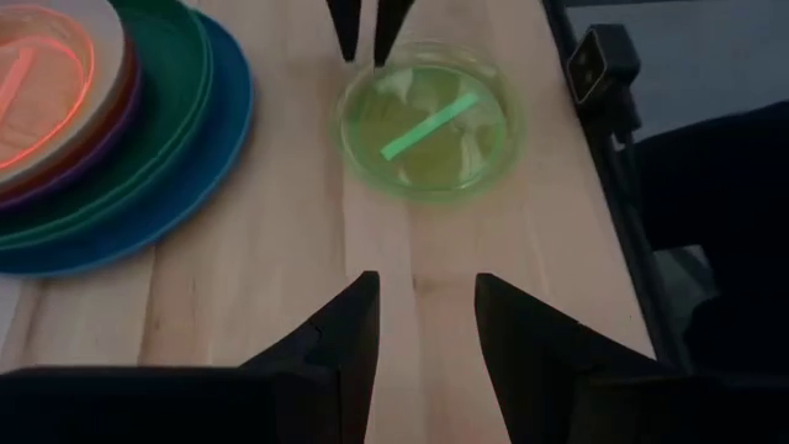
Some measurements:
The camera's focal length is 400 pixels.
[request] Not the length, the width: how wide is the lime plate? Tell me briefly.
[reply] Probably around 152 millimetres.
